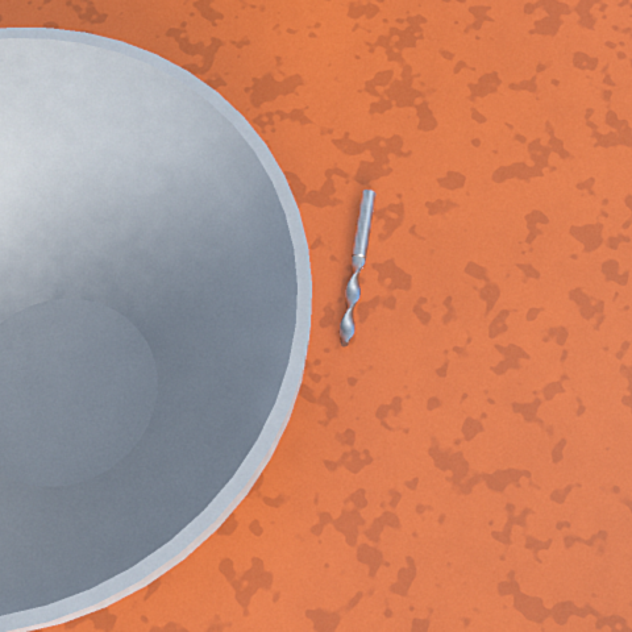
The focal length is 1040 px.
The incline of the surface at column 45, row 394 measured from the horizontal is 0°.
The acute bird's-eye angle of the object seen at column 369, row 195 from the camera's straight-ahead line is 11°.
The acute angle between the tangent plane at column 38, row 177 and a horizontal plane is 52°.
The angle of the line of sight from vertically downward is 22°.
